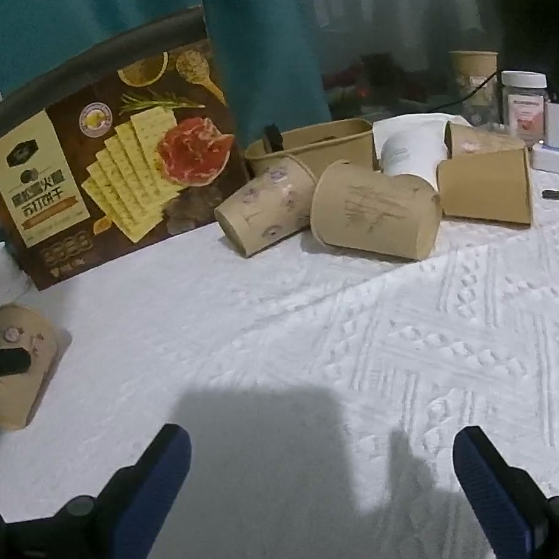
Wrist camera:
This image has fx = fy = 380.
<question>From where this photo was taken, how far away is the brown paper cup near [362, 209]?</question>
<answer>25.6 cm</answer>
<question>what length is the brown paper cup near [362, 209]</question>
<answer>9.3 cm</answer>
